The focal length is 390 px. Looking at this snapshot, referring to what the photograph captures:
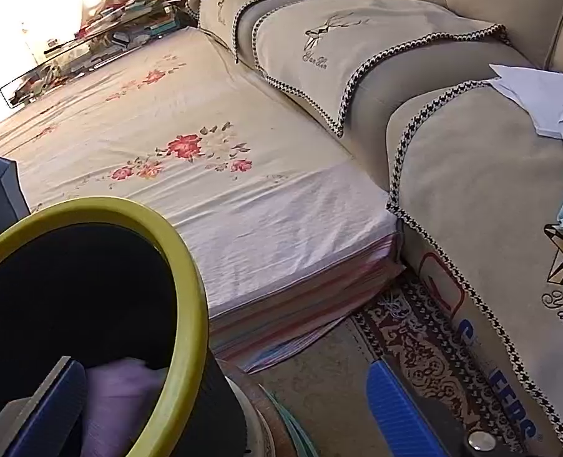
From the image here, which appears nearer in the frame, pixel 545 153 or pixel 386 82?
pixel 545 153

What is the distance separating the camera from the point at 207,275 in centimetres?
79.3

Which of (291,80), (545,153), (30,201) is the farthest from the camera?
(30,201)

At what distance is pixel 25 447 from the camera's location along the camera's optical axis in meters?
0.06

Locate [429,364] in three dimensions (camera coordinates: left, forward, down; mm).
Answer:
(-342, 782, 295)

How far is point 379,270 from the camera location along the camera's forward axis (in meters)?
0.86

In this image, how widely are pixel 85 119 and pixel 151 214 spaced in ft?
5.14

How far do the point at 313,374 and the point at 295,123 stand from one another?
708 millimetres

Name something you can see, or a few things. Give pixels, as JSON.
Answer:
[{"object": "carton", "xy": [123, 413]}]

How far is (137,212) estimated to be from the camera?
230 mm

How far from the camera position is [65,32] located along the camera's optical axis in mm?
2119

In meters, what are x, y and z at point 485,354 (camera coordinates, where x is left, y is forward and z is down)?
(-0.404, 0.642, 0.230)

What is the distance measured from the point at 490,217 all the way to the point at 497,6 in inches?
29.20

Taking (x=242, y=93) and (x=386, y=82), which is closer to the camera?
(x=386, y=82)

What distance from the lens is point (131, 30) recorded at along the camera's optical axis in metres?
2.04

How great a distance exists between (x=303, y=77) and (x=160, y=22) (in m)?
1.62

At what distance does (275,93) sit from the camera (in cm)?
127.0

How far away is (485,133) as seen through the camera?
0.54 metres
